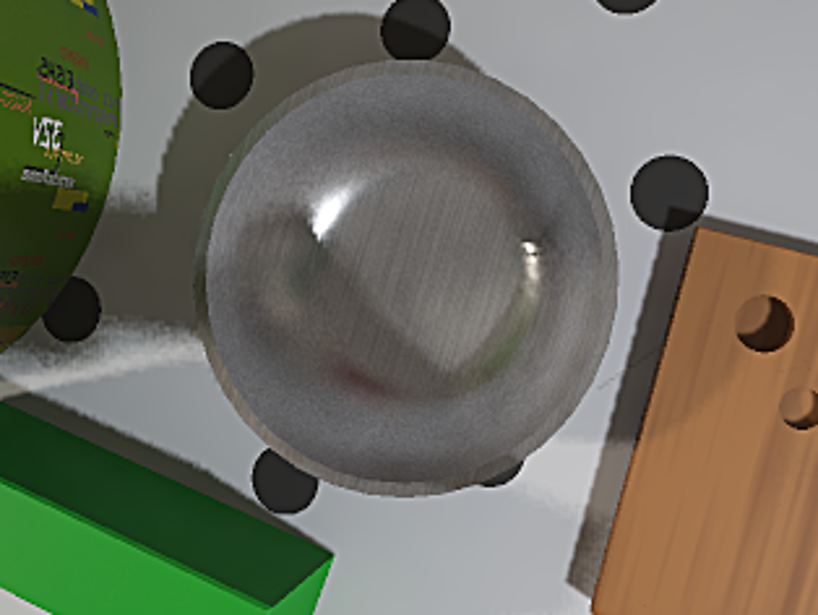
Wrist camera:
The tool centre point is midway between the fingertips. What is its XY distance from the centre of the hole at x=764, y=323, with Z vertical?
8.8 centimeters.

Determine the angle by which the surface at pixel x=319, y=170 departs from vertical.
40°.

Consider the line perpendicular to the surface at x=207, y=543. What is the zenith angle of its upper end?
90°.

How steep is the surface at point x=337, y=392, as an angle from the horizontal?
46°.

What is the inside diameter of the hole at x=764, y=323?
1.2 centimeters.

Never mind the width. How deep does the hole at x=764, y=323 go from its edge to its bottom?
0.7 centimeters.

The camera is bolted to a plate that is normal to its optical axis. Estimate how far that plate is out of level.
14°.

